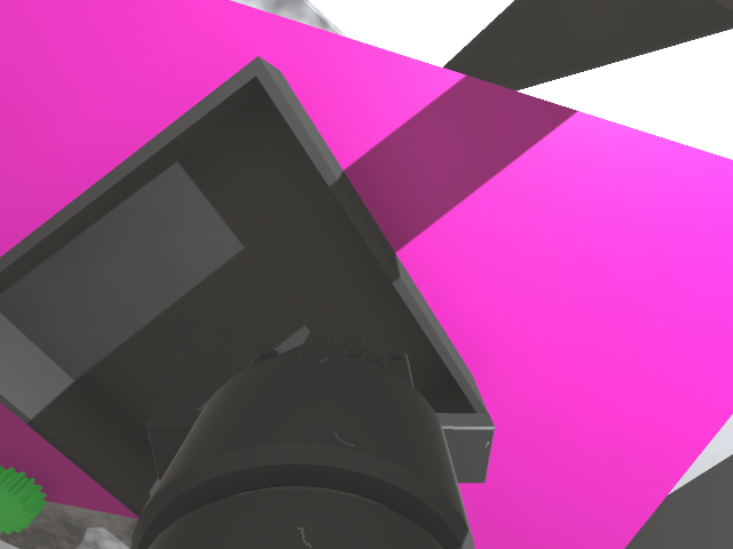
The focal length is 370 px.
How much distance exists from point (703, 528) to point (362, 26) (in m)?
1.013

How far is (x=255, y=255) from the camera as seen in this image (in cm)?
22.5

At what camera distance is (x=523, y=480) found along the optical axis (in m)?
0.294

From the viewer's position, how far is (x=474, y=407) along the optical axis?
0.219 m

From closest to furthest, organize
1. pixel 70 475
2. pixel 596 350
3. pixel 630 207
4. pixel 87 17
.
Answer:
pixel 87 17, pixel 630 207, pixel 596 350, pixel 70 475

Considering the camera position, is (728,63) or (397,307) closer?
(397,307)

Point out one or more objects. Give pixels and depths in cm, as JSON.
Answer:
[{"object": "gear", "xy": [18, 500], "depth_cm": 28.9}, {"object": "tray", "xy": [202, 281], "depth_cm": 23.2}]

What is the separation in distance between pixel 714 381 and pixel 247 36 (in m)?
0.367

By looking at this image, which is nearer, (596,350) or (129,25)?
(129,25)

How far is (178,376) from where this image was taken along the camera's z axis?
0.848ft

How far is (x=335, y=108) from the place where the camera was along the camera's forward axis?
19.8 centimetres

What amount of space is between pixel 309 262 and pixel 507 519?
277mm

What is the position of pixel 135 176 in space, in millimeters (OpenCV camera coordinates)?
(-116, -49, 185)

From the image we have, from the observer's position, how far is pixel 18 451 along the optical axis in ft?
0.951

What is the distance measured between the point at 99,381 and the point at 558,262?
321mm

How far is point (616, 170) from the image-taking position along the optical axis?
20.7 cm

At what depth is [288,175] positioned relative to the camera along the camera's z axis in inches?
8.19

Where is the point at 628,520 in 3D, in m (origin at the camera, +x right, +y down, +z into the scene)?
(0.219, 0.207, 0.308)
